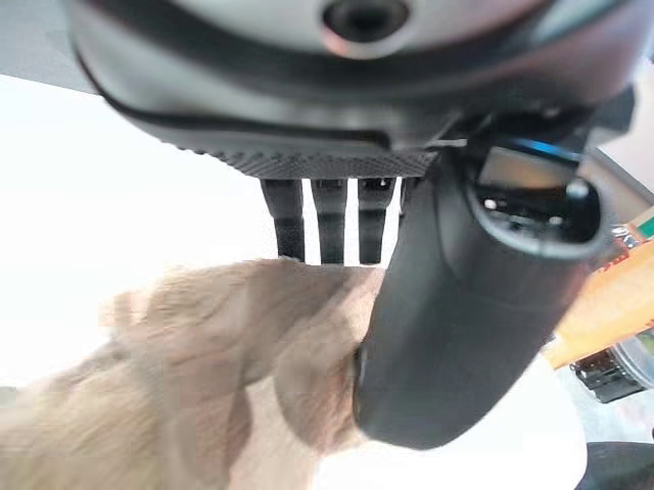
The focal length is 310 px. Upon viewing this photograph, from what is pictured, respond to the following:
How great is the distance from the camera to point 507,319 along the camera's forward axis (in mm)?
57

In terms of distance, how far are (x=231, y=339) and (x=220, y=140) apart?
7.5 centimetres

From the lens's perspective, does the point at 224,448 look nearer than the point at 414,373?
No

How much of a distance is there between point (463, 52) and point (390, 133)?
1.7 centimetres

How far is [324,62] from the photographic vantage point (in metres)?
0.049

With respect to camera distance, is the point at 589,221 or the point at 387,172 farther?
the point at 387,172

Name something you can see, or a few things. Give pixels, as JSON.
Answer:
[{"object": "cloth", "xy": [175, 379]}]

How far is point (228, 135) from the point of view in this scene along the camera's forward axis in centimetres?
6.3

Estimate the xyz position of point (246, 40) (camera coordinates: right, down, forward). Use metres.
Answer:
(-0.015, -0.033, 0.047)

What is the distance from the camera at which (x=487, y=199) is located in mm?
53

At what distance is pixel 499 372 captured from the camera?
66mm

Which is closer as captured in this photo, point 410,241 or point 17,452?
point 410,241

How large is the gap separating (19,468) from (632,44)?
0.559 feet

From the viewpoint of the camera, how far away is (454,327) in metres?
0.062

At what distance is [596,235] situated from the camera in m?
0.049

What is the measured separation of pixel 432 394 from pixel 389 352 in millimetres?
14

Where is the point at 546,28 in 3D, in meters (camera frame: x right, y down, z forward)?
(0.027, -0.031, 0.042)

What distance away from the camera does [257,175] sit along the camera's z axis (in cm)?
8.5
